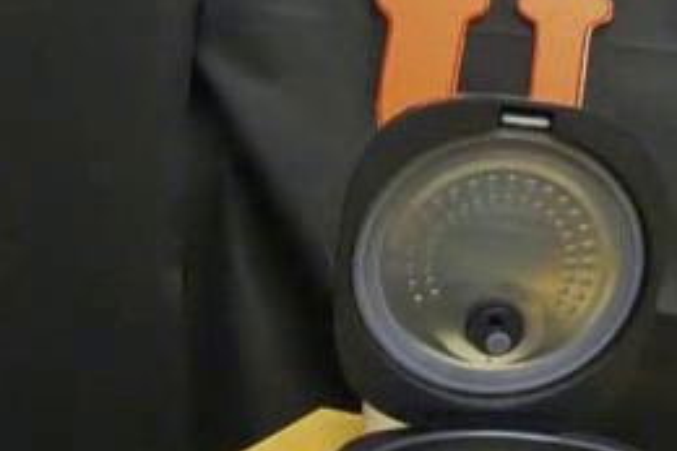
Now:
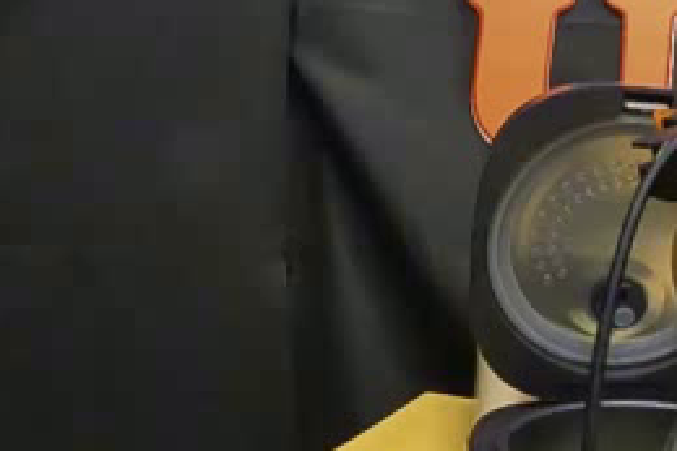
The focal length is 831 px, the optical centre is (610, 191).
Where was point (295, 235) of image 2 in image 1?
[194, 242]
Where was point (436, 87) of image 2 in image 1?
[340, 94]
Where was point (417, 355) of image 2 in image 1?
[313, 369]
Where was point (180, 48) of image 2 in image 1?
[84, 45]
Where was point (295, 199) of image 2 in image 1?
[195, 204]
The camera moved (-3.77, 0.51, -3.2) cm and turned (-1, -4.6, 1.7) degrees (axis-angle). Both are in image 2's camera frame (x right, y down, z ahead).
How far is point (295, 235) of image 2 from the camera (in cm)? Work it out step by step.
Same point in image 1: (194, 242)
Lens distortion: too large to triangulate
Depth by eye ≈ 111.7 cm
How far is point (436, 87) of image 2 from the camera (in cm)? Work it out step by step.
Same point in image 1: (340, 94)
Lens distortion: too large to triangulate
Depth by eye ≈ 110.1 cm
